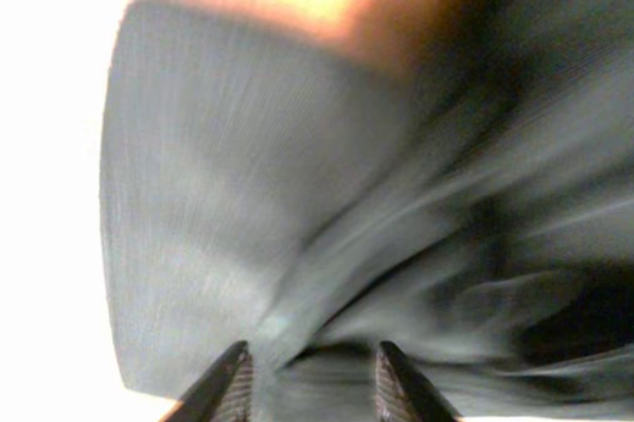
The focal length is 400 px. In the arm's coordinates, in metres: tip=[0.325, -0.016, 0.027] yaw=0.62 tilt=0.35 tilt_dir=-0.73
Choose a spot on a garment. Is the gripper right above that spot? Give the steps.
Garment: pixel (312, 199)
Spot straight below the gripper: (304, 243)
Offset right in the image ≈ 0.003 m
Offset up in the image ≈ 0.018 m
Image right, in the arm's axes = (cos(yaw), sin(yaw)) = (cos(0.62), sin(0.62)) = (0.814, 0.581)
Image up, in the arm's axes = (-sin(yaw), cos(yaw)) = (-0.581, 0.814)
Move = offset right × image right + offset up × image up = 0.003 × (0.814, 0.581) + 0.018 × (-0.581, 0.814) = (-0.008, 0.016) m
Target = tip + move = (0.325, -0.016) + (-0.008, 0.016) = (0.317, 0.000) m
Distance to move = √((-0.008)² + 0.016²) = 0.018 m
Lined up (within 0.02 m)? 0.018 < 0.02, so yes
